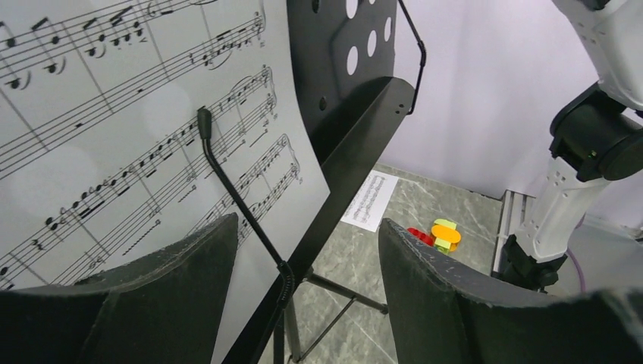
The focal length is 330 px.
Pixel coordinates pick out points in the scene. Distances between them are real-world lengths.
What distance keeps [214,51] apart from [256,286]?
0.11 metres

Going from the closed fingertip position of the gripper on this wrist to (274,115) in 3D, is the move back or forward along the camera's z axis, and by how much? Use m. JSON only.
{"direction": "forward", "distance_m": 0.032}

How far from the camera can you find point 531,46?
633mm

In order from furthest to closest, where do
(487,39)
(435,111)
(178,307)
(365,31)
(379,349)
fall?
1. (435,111)
2. (487,39)
3. (379,349)
4. (365,31)
5. (178,307)

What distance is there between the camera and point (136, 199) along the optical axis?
4.62 inches

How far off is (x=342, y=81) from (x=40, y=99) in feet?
0.63

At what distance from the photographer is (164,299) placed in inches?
3.09

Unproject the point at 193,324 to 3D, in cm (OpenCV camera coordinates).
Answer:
(-3.8, 4.2, 9.8)

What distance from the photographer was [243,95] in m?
0.15

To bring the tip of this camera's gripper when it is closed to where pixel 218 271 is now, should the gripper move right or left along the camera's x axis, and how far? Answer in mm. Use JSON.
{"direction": "left", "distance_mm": 32}

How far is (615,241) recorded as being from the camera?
735 mm

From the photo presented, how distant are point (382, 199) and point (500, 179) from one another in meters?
0.31

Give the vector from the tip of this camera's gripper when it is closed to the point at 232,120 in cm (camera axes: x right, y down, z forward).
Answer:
(-3.5, -4.7, 0.3)

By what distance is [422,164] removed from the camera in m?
0.93

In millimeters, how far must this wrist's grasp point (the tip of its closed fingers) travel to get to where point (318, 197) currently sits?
78

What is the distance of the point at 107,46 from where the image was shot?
0.10 m

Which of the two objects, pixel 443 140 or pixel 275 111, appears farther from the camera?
pixel 443 140

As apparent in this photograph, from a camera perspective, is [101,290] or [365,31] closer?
[101,290]

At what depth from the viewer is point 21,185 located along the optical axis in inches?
3.41

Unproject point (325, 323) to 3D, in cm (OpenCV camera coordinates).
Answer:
(0.9, 25.9, 60.7)

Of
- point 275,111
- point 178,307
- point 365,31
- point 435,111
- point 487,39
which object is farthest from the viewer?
point 435,111

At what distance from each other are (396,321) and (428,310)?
3.5 centimetres

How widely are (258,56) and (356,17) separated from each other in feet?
0.40

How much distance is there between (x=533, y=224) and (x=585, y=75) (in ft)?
1.10

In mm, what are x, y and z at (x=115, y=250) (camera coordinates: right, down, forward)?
(-72, 23, 114)

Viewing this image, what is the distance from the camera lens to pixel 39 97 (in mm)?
85
